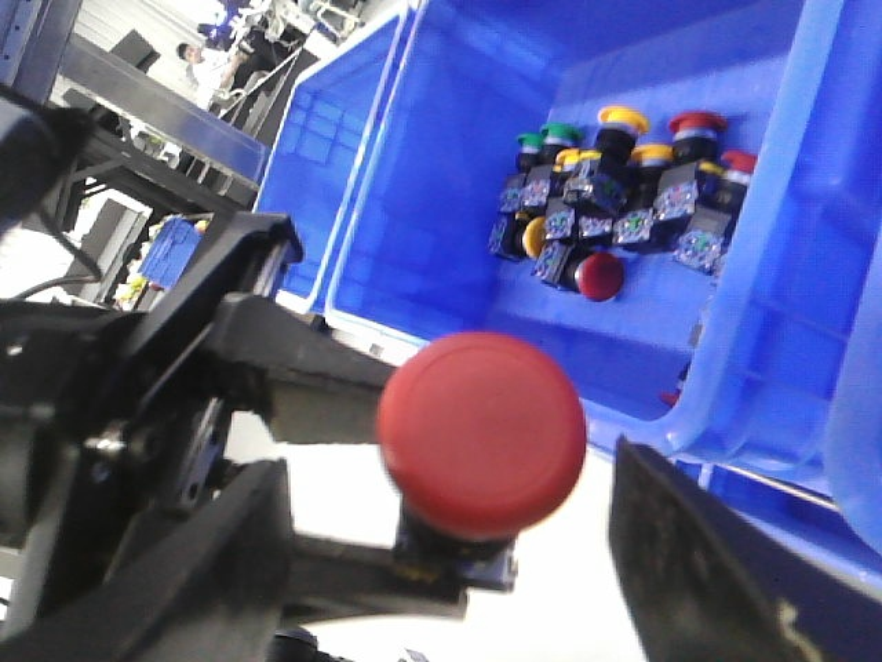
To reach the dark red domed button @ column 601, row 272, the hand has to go right.
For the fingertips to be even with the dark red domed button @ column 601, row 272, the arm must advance 0.40 m.
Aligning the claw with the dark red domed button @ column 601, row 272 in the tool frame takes 0.12 m to the right and 0.08 m down.
